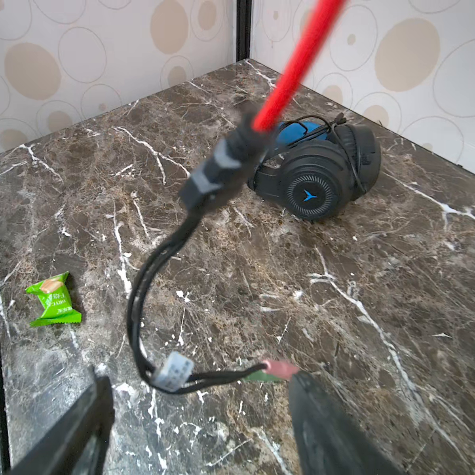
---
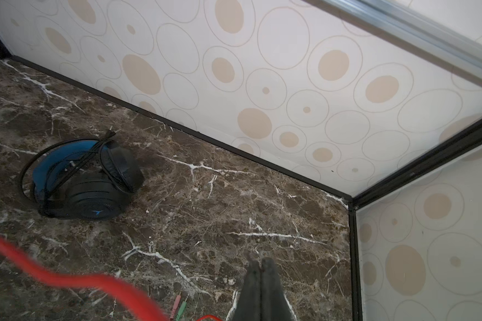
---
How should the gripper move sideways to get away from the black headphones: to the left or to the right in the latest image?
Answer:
right
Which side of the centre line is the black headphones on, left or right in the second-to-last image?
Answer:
right
